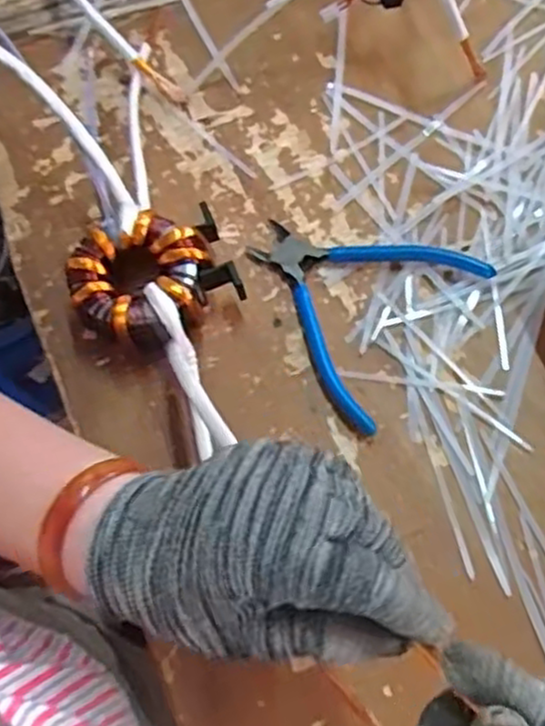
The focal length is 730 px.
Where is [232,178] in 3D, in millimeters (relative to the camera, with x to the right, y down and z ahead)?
(-23, -125, 504)

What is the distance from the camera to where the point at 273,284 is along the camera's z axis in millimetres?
471

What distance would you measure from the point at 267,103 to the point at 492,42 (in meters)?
0.175

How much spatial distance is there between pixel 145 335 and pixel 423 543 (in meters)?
0.208

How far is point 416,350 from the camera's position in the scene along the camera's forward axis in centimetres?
44.2

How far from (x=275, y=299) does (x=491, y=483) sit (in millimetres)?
177

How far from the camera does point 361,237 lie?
479 millimetres

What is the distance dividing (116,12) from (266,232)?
0.719 ft

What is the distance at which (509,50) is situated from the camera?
0.526 metres

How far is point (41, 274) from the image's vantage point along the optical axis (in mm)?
485

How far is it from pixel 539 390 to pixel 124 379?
0.831ft

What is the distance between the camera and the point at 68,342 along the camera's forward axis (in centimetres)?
47.0

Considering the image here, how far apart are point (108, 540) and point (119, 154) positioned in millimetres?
315

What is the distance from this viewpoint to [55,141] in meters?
0.524

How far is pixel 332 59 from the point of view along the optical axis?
0.529 meters

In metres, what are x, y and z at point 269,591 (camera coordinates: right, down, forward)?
(0.001, 0.077, 0.242)

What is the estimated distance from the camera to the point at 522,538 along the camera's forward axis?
39.4cm

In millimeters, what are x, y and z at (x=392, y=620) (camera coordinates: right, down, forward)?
(42, 88, 241)
